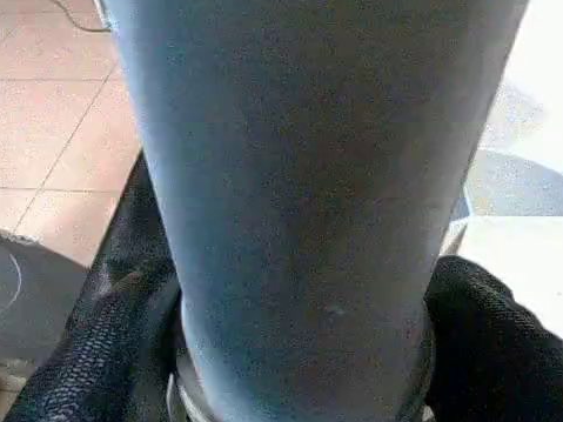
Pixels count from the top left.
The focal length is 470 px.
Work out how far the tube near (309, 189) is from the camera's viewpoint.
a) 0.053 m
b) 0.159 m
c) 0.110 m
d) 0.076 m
a) 0.053 m

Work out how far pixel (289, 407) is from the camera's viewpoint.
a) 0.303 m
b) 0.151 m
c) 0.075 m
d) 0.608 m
c) 0.075 m

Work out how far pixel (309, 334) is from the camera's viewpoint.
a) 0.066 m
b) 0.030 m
a) 0.066 m

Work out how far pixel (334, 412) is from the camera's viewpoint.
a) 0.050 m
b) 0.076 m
b) 0.076 m

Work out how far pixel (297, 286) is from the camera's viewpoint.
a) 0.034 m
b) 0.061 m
b) 0.061 m

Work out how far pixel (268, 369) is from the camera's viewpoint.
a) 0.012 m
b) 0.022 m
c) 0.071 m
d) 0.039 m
c) 0.071 m

